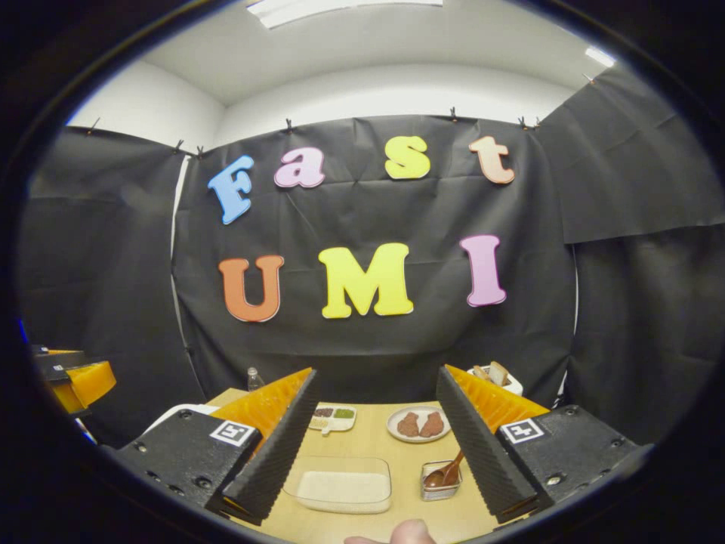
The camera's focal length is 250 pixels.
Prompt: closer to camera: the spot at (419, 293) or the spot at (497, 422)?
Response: the spot at (497, 422)

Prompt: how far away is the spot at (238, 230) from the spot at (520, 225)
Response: approx. 1255 mm

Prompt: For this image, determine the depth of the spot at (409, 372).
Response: approx. 886 mm

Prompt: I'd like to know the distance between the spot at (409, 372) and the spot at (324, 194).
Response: approx. 910 mm

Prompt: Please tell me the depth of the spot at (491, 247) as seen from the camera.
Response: approx. 906 mm

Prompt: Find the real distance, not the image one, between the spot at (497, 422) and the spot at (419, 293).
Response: approx. 878 mm

